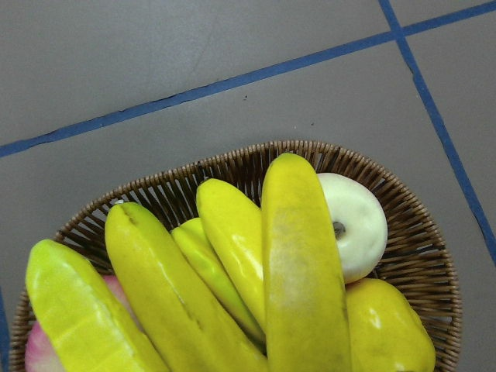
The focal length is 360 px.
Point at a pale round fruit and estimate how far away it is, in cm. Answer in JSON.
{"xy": [357, 212], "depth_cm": 22.6}
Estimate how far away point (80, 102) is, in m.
0.317
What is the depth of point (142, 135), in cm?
31.4
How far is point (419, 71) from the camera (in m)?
0.333
